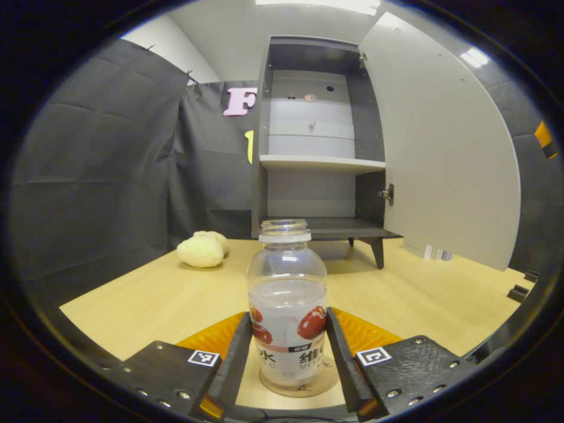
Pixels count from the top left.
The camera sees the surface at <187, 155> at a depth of 104.8 centimeters.
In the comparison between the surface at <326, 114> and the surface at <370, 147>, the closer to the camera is the surface at <370, 147>.
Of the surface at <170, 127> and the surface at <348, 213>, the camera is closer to the surface at <348, 213>.
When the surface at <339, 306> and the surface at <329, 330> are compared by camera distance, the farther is the surface at <339, 306>.
